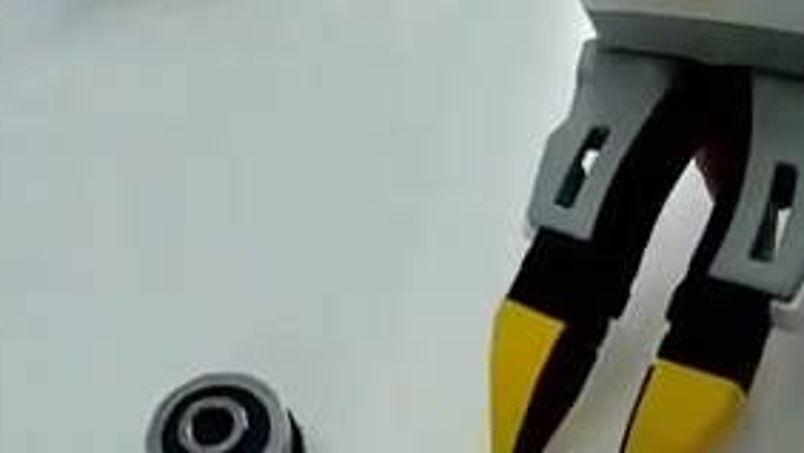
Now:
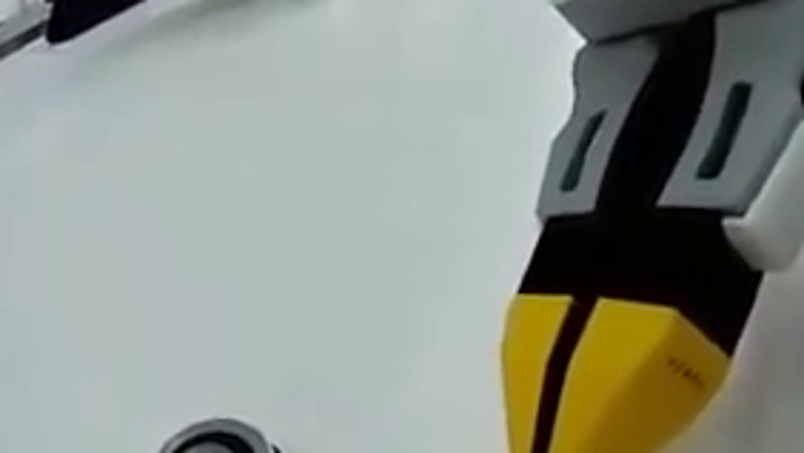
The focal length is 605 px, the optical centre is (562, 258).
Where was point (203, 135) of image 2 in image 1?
[204, 90]
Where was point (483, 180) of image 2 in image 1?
[487, 164]
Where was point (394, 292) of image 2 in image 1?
[400, 264]
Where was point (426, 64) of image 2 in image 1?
[431, 42]
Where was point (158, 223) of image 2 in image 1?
[156, 175]
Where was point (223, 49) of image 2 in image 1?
[225, 6]
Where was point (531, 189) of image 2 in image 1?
[535, 177]
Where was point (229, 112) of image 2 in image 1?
[231, 70]
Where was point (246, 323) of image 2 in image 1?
[249, 283]
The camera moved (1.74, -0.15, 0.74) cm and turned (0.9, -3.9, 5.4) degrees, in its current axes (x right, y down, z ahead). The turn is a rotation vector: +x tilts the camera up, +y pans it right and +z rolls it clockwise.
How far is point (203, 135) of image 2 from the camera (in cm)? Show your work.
Match in image 1: (204, 90)
Lens distortion: too large to triangulate
Estimated depth ≈ 33.6 cm
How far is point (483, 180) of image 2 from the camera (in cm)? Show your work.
Match in image 1: (487, 164)
Lens distortion: small
Without the rotation = (487, 164) rotated by (-0.9, 3.9, -5.4) degrees = (521, 180)
Disparity in x = 521 - 483 = 38 px
Pixels from centre = 521 - 562 = -41 px
Depth = (focal length · move right - pixels from centre · move ahead) / disparity = (605 · 1.74 - (-41) · 0.74) / 38 = (1052.7 - (-30.34)) / 38 = 1083.04 / 38 = 28.5 cm
